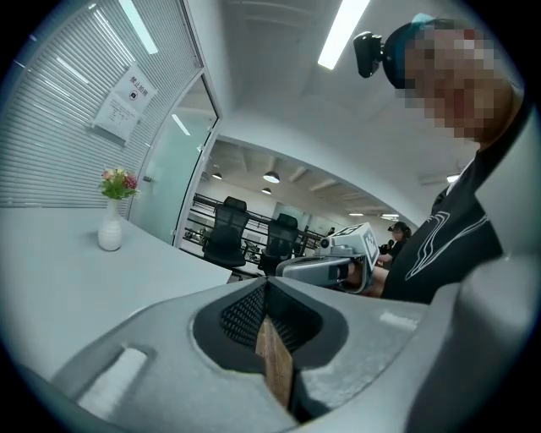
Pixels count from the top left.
Input: What's the depth to the surface at (184, 279)?
[a] 74 cm [b] 21 cm [c] 139 cm [d] 40 cm
Output: [d] 40 cm
Input: How far back from the lens is the surface at (188, 198)?
[a] 363 cm [b] 91 cm [c] 182 cm [d] 725 cm
Output: [c] 182 cm
Input: How far into the scene is the surface at (363, 160), counting from the camera?
[a] 224 cm [b] 115 cm [c] 854 cm [d] 437 cm
Output: [a] 224 cm
